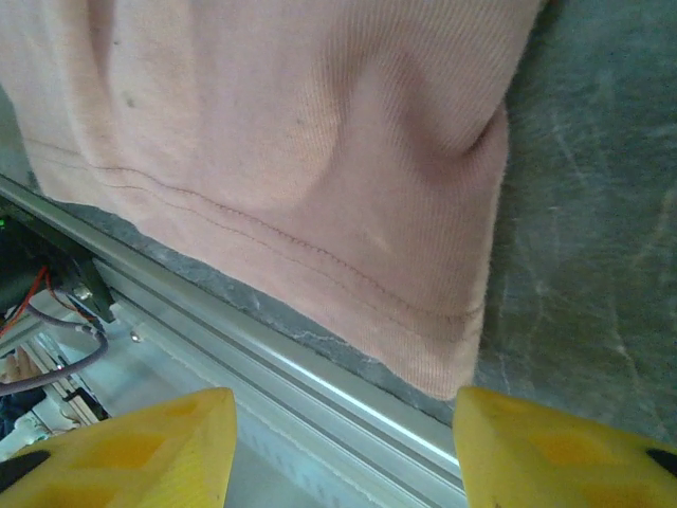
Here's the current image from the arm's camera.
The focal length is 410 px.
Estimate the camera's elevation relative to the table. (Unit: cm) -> 7.1 cm
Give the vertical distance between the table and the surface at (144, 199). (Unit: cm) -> 1.7 cm
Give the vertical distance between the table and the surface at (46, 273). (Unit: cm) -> 1.7 cm
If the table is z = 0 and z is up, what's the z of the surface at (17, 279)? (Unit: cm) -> 3.4 cm
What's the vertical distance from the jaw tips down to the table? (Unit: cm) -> 3.0 cm
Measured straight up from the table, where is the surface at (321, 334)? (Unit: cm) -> 0.0 cm
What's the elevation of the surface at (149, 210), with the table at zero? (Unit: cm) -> 1.6 cm
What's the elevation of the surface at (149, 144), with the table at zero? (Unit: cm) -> 1.5 cm
